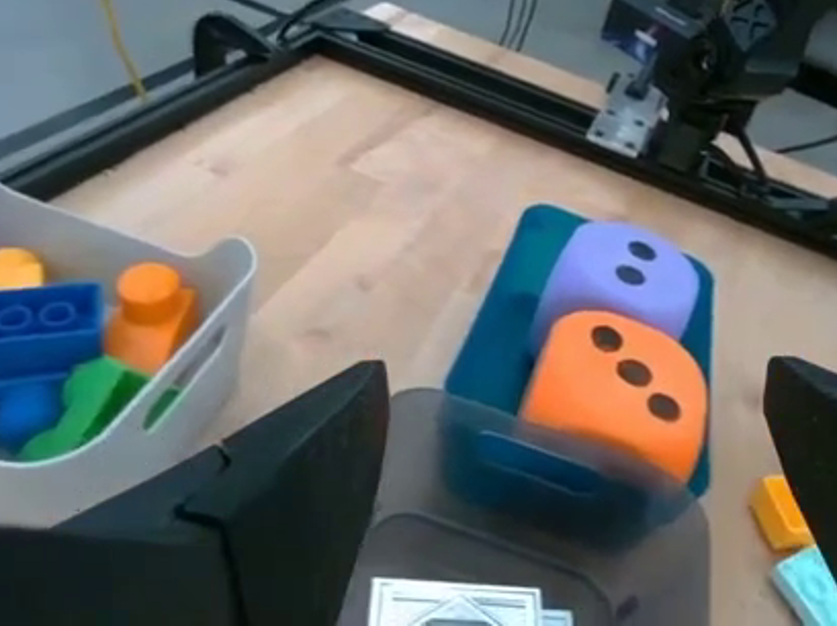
To move the purple die at <629, 279> to the centre of the picture, should it be slid left or right?
A) right
B) left
B)
Cutting the print down the middle and keeping only the right piece, would you still have most of the purple die at <629, 279>?
A) no
B) yes
B)
